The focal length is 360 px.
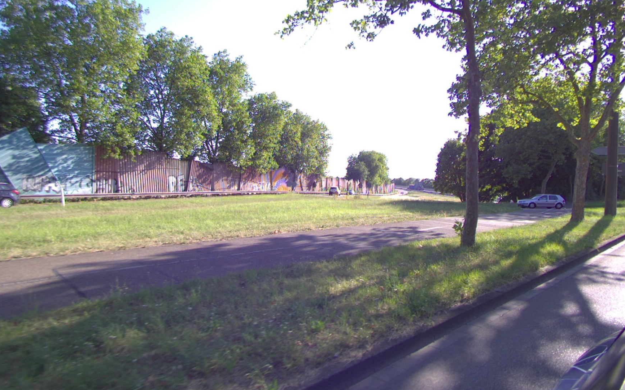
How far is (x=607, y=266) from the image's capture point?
24.2 ft

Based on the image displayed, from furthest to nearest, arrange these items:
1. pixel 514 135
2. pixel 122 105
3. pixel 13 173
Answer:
pixel 514 135 > pixel 122 105 > pixel 13 173

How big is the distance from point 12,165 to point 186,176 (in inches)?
742

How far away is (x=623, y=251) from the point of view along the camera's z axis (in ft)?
30.5

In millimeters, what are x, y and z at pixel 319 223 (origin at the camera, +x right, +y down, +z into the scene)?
(250, 1013, 13381)

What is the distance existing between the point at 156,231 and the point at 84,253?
3.20 meters

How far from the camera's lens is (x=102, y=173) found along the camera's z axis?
1245 inches

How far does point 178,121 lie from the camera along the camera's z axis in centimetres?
3742

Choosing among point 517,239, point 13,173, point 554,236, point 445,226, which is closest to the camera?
point 517,239

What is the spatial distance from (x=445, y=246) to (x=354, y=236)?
297 centimetres

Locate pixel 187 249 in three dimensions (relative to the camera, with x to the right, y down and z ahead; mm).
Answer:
(-2892, 1200, 8127)

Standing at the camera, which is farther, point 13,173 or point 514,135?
point 514,135

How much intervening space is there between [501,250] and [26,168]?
102 feet

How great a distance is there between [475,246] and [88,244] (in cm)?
882

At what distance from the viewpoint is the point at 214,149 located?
46883 millimetres

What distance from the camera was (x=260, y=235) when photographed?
10.4 metres

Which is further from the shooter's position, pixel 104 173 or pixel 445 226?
pixel 104 173

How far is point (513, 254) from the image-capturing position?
7.25 m

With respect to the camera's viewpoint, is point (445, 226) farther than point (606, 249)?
Yes

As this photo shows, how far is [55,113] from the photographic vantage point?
28336mm

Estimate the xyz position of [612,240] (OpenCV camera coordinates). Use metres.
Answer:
(8.19, 1.19, 10.28)

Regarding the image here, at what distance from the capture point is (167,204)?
2339 centimetres

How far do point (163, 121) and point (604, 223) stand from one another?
3853 cm
